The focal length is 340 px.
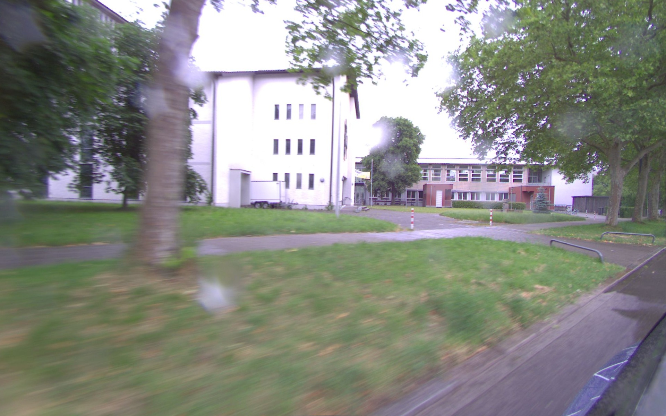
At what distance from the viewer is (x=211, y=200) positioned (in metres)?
25.0

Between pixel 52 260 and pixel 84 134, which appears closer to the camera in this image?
pixel 52 260

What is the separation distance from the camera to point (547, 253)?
881 centimetres

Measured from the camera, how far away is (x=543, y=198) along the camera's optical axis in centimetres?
4727

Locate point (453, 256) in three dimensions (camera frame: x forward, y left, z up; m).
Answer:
(7.52, -2.73, -1.10)

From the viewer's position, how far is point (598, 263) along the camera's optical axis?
8.12m

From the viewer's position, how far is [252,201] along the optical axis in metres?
29.5

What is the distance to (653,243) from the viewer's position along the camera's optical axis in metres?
13.5

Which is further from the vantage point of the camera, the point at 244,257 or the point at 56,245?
the point at 56,245

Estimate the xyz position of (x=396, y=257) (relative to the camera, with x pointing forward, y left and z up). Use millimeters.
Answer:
(6931, -1361, -1025)

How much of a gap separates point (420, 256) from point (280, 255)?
9.98ft

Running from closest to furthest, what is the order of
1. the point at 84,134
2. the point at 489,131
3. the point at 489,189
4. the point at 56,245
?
the point at 56,245, the point at 84,134, the point at 489,131, the point at 489,189

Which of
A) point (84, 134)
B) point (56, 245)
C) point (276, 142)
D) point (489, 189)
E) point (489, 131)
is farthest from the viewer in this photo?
point (489, 189)

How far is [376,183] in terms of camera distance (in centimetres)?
5666

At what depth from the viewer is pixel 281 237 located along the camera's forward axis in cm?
988

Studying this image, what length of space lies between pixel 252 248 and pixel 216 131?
2003cm

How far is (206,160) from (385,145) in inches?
1412

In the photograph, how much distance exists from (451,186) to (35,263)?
5867cm

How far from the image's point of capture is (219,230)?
9952mm

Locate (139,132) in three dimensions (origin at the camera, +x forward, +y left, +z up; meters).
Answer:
(17.16, 9.39, 3.43)

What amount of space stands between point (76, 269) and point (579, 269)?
30.3 feet

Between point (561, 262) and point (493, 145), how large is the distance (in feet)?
63.4

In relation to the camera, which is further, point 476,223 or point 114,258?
point 476,223
